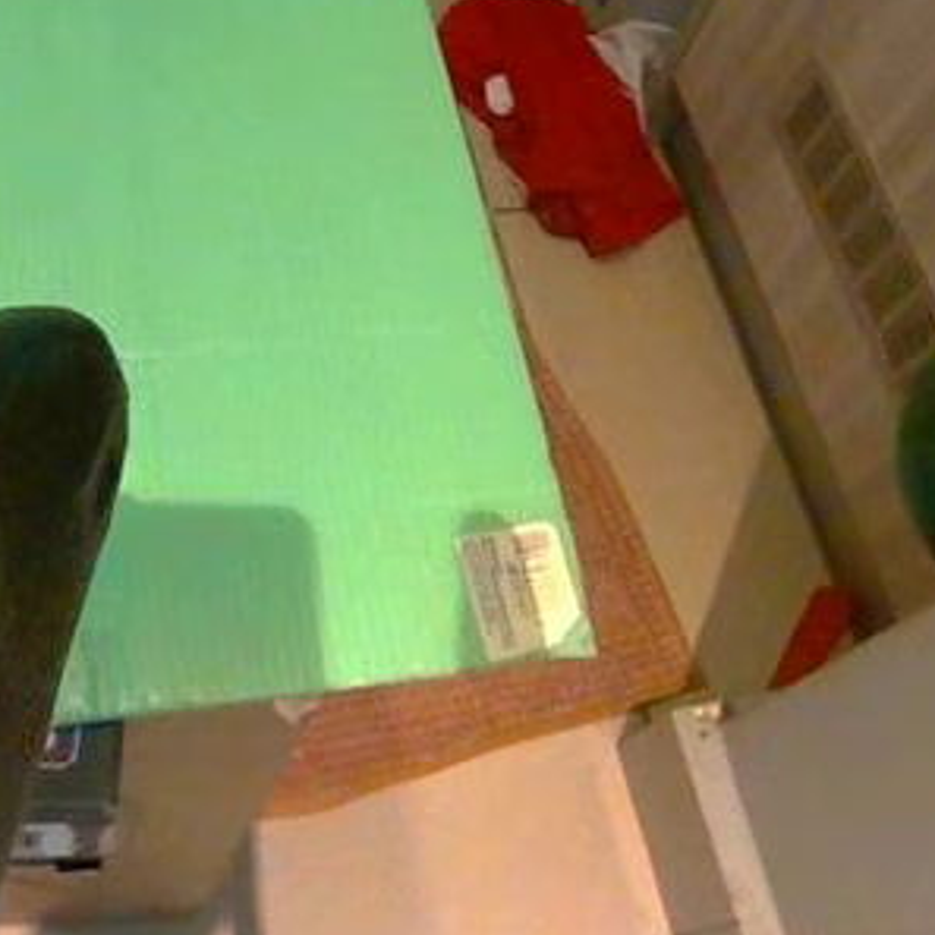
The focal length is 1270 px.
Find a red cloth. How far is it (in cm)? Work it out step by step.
Position in the image: (568, 136)
Edge pixels: (498, 153), (619, 79)
Apparent size = sqrt((619 - 498)^2 + (153 - 79)^2) = 142 px
Actual size ≈ 11.5 cm
Distance = focal length * actual size / apparent size = 1270 * 11.5 / 142 = 102.9 cm
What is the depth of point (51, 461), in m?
0.09
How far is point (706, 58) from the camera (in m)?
0.94
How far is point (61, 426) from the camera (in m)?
0.09
